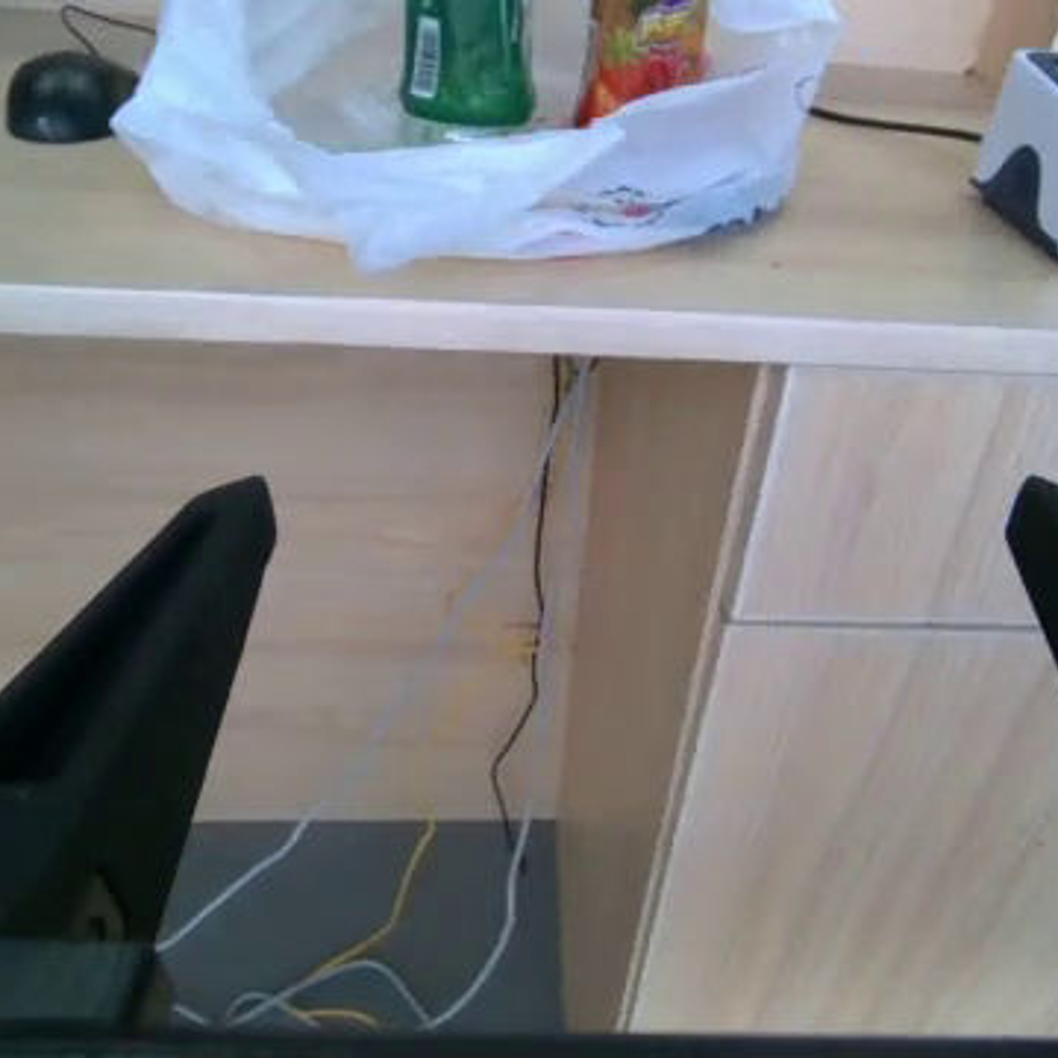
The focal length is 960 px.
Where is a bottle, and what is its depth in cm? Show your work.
Position in the image: (492, 48)
Opposite edges: (407, 64), (530, 64)
Apparent span = 530 - 407 = 123 px
Actual span ≈ 6.0 cm
Depth = focal length · actual span / apparent span = 960 · 6.0 / 123 = 46.8 cm
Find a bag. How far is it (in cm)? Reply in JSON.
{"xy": [274, 136], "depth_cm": 30.5}
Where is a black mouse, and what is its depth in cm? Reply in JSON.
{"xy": [72, 86], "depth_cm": 46.4}
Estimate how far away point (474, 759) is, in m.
1.190
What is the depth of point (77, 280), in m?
0.336
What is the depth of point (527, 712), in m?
1.109
